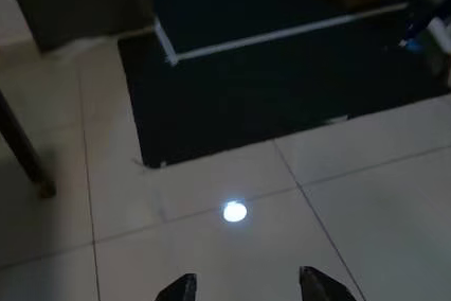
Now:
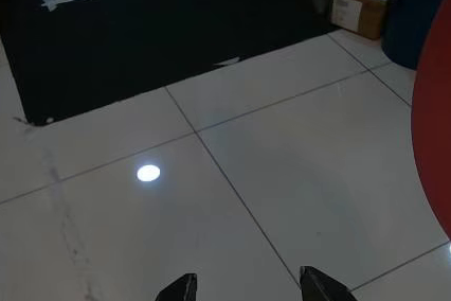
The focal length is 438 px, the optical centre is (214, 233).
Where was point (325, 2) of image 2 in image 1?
[442, 65]
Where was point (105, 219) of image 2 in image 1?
[205, 263]
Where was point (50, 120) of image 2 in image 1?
[163, 164]
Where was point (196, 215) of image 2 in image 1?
[294, 269]
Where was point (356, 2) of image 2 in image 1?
out of view
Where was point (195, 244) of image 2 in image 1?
[291, 297]
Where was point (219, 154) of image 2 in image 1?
[321, 210]
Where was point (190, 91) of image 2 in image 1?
[296, 146]
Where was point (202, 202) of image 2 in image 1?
[301, 257]
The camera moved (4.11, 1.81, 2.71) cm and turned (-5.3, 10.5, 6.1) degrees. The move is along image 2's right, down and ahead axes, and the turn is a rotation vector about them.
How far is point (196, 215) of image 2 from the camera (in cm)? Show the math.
In image 1: (294, 269)
Lens distortion: small
Without the rotation = (294, 269) rotated by (5.3, -10.5, -6.1) degrees = (214, 224)
Disparity in x = 214 − 196 = 18 px
Pixels from centre = 214 − 214 = 0 px
Depth = (focal length × move right − pixels from centre × move ahead) ÷ disparity = (438 × 4.11 − 0 × 2.71) ÷ 18 = (1800.18 − 0) ÷ 18 = 1800.18 ÷ 18 = 100.0 cm
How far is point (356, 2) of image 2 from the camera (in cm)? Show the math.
In image 1: out of view, so can't triangulate
Depth ≈ 127.0 cm
